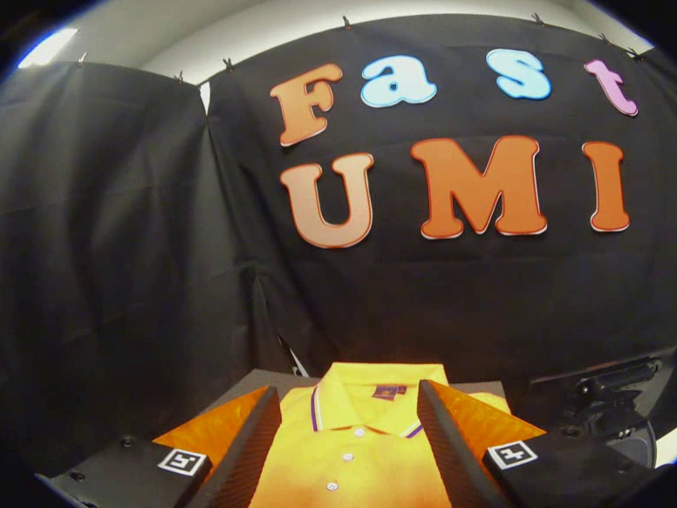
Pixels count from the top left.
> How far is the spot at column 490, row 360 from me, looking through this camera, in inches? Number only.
31.7
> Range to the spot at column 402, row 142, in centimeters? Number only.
80.8
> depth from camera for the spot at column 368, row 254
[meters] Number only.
0.933
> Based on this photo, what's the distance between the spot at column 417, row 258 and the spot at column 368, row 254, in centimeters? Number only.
16.3
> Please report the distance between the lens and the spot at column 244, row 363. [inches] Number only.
40.3
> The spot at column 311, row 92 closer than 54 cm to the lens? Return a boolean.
false
